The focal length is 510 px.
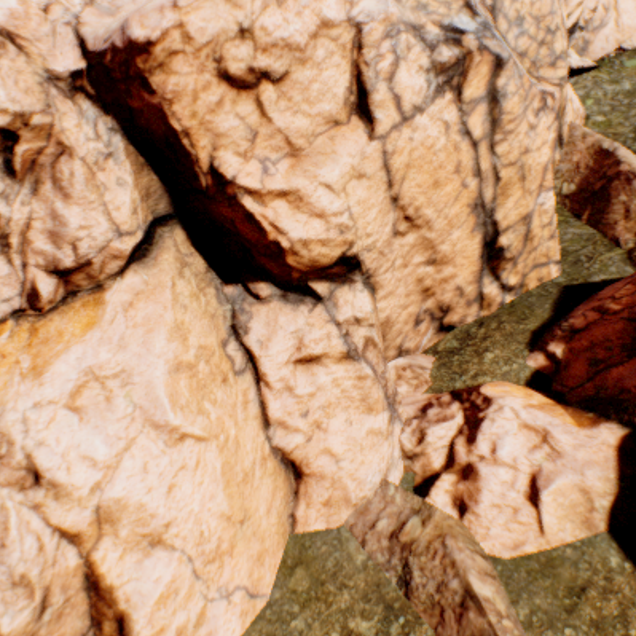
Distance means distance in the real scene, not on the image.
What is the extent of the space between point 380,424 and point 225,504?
5.32m

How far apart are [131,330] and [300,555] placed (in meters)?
8.26

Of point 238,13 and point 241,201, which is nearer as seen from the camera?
point 238,13

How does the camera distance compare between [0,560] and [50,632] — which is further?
[50,632]

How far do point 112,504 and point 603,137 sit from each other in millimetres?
29458

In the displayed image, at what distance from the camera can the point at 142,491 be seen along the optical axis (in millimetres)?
13333

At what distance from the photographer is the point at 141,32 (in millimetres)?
11983

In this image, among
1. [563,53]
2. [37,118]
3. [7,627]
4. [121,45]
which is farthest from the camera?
[563,53]

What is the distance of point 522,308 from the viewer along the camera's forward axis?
22713 mm

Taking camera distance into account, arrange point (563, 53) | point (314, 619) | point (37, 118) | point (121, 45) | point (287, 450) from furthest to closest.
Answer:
1. point (563, 53)
2. point (287, 450)
3. point (314, 619)
4. point (37, 118)
5. point (121, 45)

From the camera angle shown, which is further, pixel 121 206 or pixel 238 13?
pixel 121 206

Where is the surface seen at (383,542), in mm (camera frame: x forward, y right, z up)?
(15773, 1878, -6435)

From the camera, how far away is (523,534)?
1555 centimetres

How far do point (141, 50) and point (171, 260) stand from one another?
6.26 meters

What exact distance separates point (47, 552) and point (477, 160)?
16849 millimetres

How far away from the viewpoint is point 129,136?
14375 mm

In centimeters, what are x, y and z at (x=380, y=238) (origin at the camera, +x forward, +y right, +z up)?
(1646, 200, 267)

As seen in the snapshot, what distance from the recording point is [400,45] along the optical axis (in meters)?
14.6

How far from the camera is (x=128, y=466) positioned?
13.2 meters

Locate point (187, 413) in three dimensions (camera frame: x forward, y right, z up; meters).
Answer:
(14.39, -3.64, -2.56)

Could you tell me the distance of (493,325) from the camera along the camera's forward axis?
22.2 metres

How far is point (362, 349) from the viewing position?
16.8 m

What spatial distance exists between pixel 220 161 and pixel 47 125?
4898 millimetres
